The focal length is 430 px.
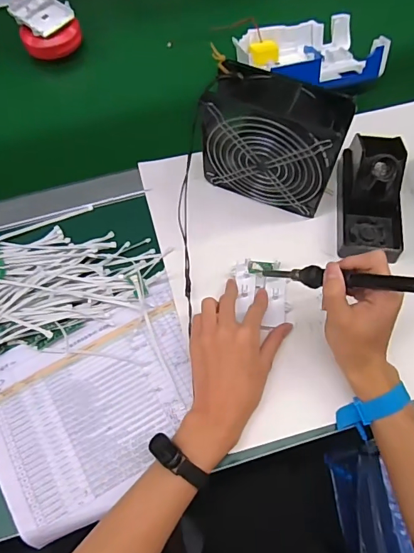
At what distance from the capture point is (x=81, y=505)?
1.334ft

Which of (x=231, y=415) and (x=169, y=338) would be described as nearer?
(x=231, y=415)

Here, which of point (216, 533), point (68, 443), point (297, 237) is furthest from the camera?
point (216, 533)

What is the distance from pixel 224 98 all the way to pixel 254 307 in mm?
220

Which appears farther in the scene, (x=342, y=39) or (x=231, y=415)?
(x=342, y=39)

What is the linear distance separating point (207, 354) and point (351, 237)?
23.9cm

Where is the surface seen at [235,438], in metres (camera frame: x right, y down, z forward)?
(0.027, 0.152, 0.392)

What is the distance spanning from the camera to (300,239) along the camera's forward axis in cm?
53.6

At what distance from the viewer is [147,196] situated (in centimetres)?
55.8

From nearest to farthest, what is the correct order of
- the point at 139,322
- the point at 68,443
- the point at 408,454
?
the point at 408,454, the point at 68,443, the point at 139,322

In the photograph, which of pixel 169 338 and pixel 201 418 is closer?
pixel 201 418

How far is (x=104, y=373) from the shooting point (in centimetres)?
46.3

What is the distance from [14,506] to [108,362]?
16.3 centimetres

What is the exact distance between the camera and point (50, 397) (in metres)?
0.45

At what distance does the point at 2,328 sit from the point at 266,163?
342mm

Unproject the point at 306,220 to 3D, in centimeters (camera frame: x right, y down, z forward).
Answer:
(12.7, -7.0, 54.9)

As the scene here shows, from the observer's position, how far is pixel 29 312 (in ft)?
1.54

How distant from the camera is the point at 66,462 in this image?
419 mm

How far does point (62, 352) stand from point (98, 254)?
11.9 centimetres

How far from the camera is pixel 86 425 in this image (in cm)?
43.9

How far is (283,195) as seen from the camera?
0.51 meters

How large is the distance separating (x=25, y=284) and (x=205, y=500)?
0.44m

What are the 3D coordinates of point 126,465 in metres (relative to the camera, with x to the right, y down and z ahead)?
(-0.081, 0.191, 0.420)
